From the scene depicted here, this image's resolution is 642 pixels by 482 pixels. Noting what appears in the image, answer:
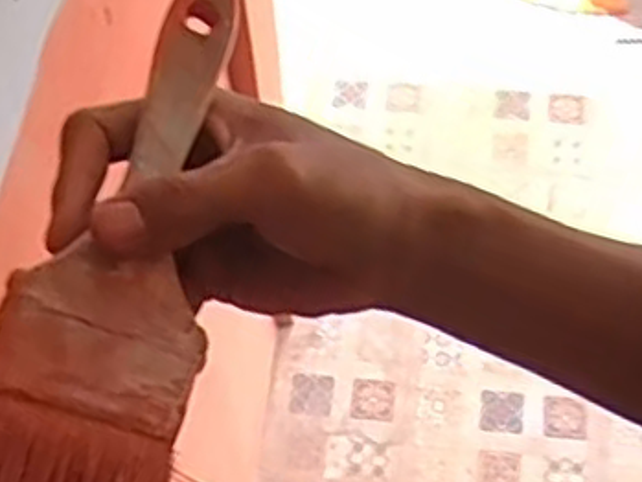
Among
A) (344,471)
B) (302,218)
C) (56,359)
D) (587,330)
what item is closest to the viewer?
(56,359)

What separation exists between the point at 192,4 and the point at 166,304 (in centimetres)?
10.4

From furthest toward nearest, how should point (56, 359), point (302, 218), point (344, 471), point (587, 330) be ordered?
point (344, 471)
point (587, 330)
point (302, 218)
point (56, 359)

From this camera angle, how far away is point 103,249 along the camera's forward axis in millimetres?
318

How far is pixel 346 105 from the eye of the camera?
9.588ft

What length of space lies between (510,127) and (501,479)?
0.976m

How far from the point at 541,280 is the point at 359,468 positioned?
7.242 ft

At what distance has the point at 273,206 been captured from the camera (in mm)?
335

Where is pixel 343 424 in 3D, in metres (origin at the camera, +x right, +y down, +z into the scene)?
(0.054, 0.449, 2.563)

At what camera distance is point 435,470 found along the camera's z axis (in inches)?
101.33

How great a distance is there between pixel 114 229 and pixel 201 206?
2.7 cm

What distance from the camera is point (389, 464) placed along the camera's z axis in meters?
2.552

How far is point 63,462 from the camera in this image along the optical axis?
29.8 cm

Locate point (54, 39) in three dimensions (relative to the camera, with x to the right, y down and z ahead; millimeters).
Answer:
(-262, -198, 1029)

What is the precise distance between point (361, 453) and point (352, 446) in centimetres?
3.0

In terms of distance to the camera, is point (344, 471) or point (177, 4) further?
point (344, 471)

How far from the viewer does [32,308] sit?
12.29 inches

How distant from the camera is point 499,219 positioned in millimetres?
380

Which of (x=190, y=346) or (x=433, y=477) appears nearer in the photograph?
(x=190, y=346)

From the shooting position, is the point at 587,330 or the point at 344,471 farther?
the point at 344,471

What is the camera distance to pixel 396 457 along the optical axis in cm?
255.4

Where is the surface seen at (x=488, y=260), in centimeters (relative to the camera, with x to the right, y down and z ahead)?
(6.1, 0.7, 38.3)

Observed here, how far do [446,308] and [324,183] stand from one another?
86 mm
